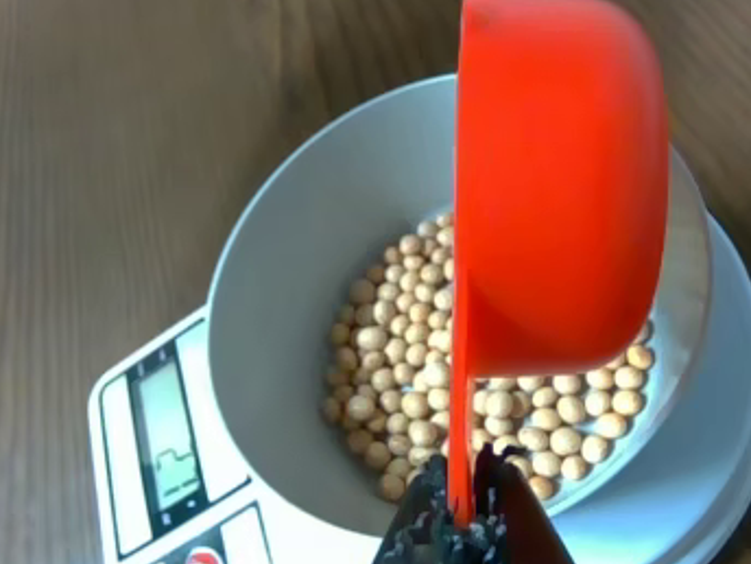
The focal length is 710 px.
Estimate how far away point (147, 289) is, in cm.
30.4
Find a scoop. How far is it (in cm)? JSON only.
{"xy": [564, 156], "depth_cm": 9.5}
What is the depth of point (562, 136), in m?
0.096
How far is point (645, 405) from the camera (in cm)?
17.1
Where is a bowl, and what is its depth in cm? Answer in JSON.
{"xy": [363, 180], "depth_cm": 20.2}
